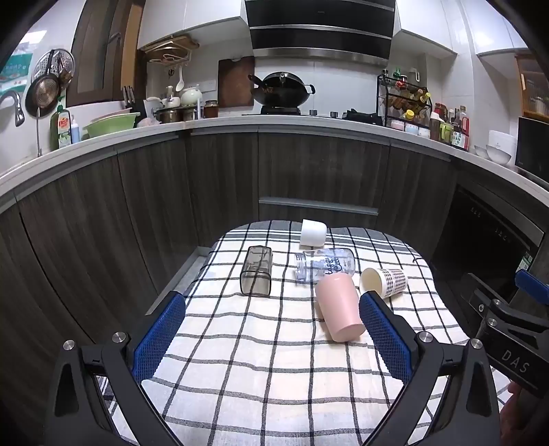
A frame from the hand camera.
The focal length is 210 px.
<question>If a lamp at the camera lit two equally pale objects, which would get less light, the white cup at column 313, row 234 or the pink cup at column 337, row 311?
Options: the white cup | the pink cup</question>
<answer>the white cup</answer>
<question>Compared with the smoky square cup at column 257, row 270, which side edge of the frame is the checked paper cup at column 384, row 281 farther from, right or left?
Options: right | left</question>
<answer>left</answer>
